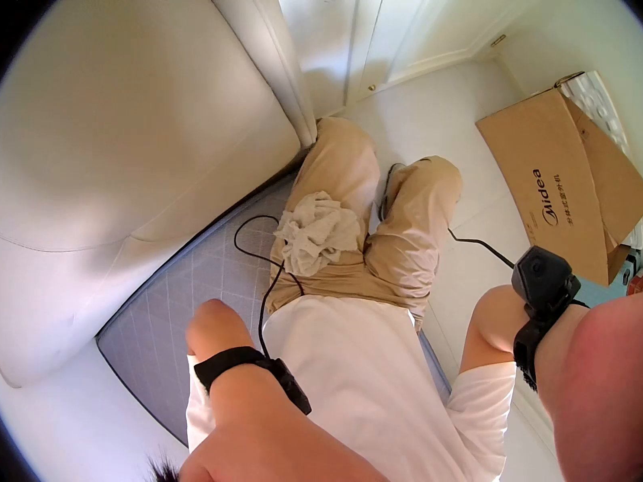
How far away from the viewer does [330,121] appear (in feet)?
1.637

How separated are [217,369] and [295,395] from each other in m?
0.078

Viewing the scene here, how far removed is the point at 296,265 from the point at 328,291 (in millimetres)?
98

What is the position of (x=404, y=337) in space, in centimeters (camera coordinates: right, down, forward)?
(14.4, 17.0, 39.4)

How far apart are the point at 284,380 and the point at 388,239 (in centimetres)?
43.7

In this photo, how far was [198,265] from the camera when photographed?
69.5 centimetres

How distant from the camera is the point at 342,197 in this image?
512 mm

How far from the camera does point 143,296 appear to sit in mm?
720

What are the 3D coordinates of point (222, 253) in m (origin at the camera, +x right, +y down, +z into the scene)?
(-0.293, 0.035, 0.687)

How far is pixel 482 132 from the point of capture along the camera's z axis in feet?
3.131

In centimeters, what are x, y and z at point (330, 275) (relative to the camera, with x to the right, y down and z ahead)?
(2.0, 7.9, 56.3)

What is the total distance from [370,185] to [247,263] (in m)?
0.407

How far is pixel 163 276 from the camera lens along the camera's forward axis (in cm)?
69.9

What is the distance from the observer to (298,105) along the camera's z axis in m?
0.339

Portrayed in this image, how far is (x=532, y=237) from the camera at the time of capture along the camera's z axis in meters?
0.969

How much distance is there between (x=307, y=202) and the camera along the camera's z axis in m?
0.466
